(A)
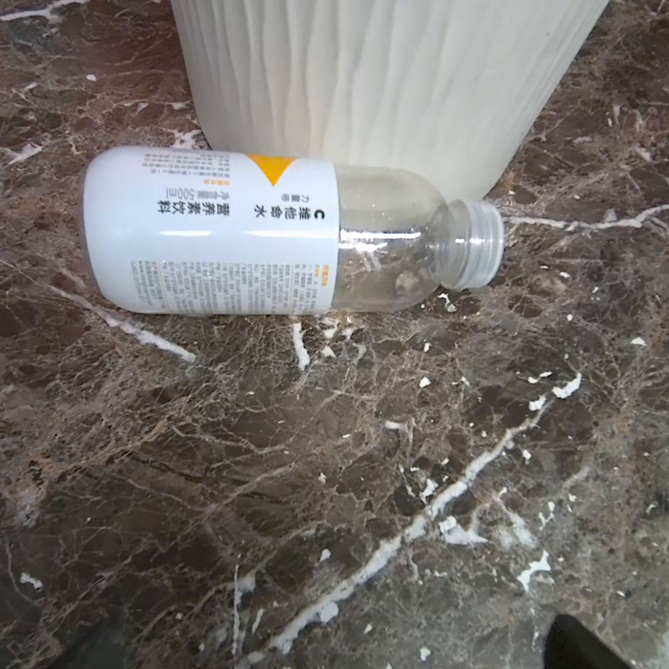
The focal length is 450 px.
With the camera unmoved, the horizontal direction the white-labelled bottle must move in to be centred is right.
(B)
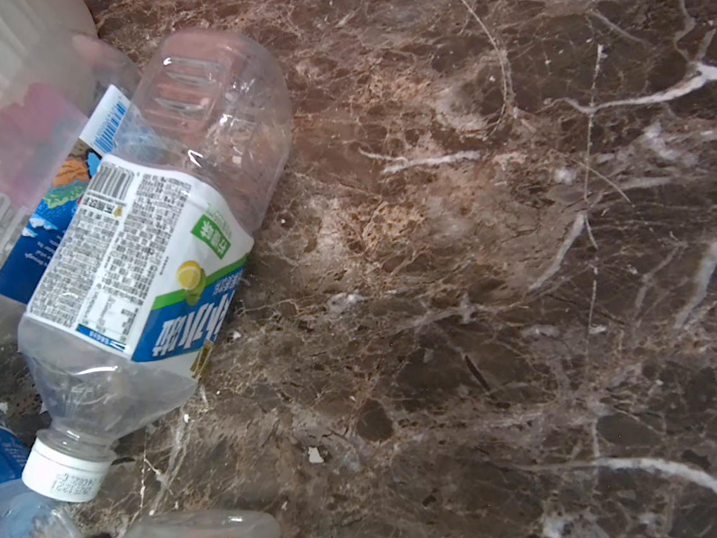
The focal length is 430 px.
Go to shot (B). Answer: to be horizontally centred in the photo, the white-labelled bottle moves right.
